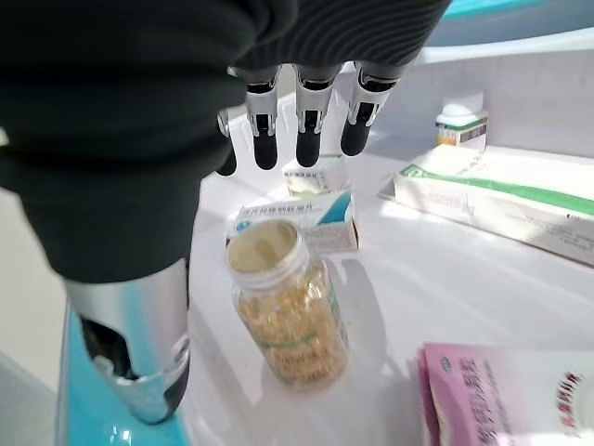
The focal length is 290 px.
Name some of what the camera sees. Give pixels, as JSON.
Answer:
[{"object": "pink box", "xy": [493, 400]}]

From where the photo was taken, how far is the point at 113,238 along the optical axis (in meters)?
0.053

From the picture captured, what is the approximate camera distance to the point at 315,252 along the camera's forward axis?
0.855ft

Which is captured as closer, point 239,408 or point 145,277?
point 145,277

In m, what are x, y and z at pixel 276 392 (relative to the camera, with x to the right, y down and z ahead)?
(-0.010, 0.103, 0.177)

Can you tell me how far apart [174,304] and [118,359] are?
19mm

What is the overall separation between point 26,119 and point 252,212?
246mm

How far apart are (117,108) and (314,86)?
9.6 cm

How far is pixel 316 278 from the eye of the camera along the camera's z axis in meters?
0.146

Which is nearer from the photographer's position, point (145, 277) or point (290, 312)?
point (145, 277)

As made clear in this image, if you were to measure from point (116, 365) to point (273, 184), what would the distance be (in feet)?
1.013

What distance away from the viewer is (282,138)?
0.365 m

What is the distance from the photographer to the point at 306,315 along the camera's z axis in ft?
0.471

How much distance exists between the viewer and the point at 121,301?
0.060 meters

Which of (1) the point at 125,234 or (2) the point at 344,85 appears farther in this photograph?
(2) the point at 344,85

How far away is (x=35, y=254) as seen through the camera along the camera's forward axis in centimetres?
52.1

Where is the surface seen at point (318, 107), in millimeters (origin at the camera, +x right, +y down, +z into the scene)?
(12, -55, 134)

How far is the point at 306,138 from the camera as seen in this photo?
0.154 metres
